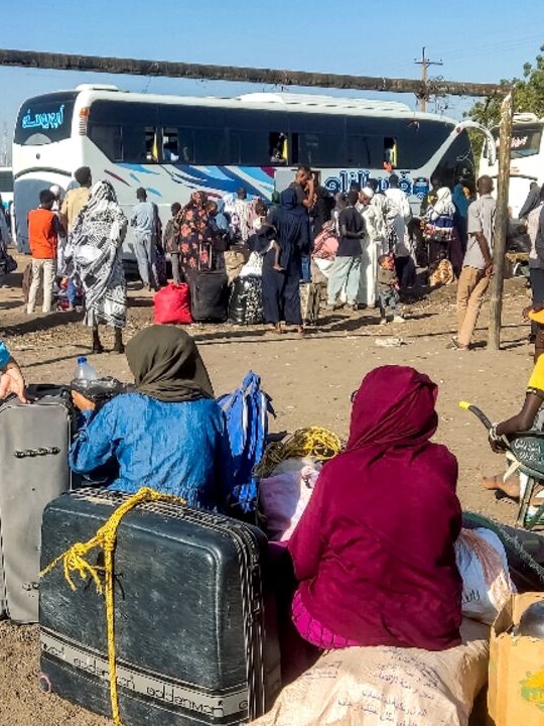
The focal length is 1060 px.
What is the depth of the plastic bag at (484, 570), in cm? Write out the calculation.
Opposite edges: (480, 527), (491, 625)
Physical size ≈ 34.8 cm
Size in pixels = √((491 − 480)² + (625 − 527)²) = 99 px
Distance = focal length × physical size ÷ size in pixels = 1060 × 34.8 ÷ 99 = 372.6 cm
